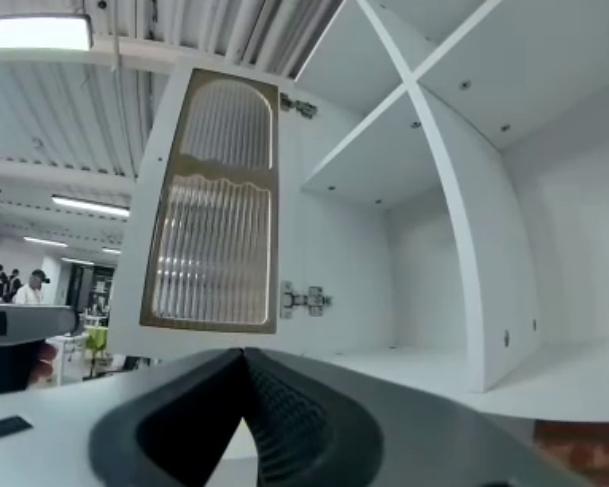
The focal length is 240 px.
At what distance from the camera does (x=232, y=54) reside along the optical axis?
37.28 inches

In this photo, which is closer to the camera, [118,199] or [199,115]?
[199,115]

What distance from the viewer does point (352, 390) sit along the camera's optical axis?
0.074 meters

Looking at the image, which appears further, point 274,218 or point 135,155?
point 135,155

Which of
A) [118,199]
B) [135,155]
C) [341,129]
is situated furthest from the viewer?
[118,199]

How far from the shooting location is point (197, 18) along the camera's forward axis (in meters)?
0.991

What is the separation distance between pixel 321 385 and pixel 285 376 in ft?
0.050

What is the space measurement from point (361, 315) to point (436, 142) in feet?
1.138

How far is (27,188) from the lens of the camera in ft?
6.484

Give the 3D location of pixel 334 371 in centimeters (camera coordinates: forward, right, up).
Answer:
(8.8, 1.3, -4.9)

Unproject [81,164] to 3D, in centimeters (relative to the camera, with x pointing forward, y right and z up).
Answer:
(205.7, -269.3, 98.4)

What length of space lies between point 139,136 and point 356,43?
7.453 feet

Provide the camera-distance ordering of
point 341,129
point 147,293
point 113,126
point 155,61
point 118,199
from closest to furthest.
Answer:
point 147,293, point 341,129, point 155,61, point 113,126, point 118,199

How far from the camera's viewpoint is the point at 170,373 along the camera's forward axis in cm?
7.3

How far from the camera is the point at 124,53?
2.992 ft

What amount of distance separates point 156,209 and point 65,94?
7.303 ft

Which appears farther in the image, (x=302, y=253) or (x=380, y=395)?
(x=302, y=253)

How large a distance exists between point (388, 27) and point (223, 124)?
343 millimetres

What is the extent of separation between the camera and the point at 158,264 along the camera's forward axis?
1.038 feet

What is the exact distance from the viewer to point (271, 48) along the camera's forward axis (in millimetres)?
934

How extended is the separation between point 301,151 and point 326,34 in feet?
0.902

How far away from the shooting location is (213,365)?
0.086 m

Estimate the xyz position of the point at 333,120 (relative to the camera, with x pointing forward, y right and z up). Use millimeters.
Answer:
(591, 84, 317)
